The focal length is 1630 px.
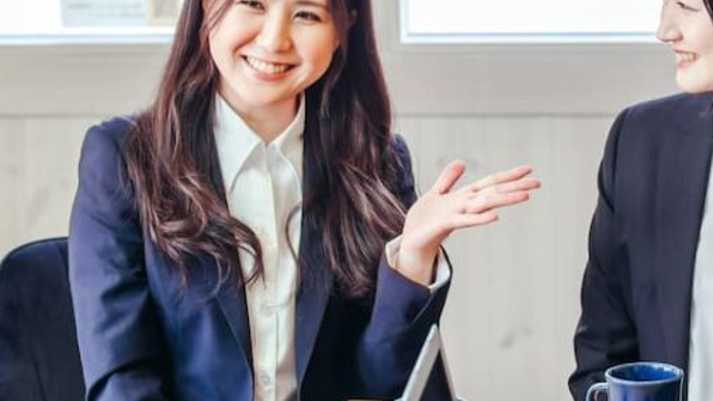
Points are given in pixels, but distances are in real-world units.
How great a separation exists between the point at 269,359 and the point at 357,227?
0.21 meters

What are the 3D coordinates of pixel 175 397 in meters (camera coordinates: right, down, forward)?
(-0.23, 0.25, 2.11)

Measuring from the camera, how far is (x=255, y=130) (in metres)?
2.20

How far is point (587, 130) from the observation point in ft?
11.4

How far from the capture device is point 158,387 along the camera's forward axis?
2061mm

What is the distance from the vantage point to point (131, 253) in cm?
211

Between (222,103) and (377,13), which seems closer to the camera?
(222,103)

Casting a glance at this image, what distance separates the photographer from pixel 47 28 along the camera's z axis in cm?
379

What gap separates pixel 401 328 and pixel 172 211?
327mm

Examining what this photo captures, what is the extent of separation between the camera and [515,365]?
3617mm

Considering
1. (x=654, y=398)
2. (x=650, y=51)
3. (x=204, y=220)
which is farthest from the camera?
(x=650, y=51)

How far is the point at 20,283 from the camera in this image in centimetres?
219

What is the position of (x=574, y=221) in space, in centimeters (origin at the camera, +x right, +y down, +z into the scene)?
(47, 5, 354)

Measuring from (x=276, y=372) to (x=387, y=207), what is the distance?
0.27 meters

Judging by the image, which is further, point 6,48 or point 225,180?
point 6,48

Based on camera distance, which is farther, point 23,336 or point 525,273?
point 525,273

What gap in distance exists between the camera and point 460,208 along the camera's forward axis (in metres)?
1.98

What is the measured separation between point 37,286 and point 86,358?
16cm

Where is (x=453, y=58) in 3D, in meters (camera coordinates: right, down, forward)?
(0.21, -0.31, 3.52)

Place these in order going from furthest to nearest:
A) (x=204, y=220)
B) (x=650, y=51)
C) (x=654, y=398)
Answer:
(x=650, y=51) > (x=204, y=220) > (x=654, y=398)

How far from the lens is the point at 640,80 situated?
11.3 ft
